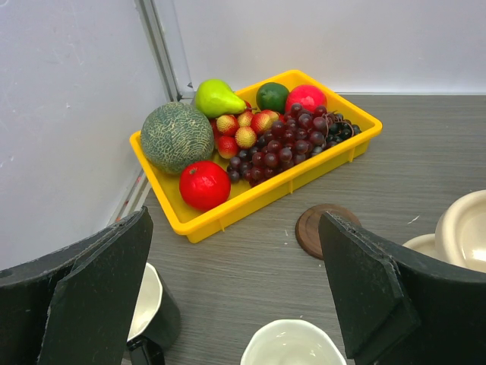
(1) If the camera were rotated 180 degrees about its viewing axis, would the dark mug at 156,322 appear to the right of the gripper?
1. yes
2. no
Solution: 1. yes
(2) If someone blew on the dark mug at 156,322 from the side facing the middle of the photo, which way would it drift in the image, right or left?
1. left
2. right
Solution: 1. left
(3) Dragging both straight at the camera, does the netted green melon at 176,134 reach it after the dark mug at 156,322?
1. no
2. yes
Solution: 2. yes
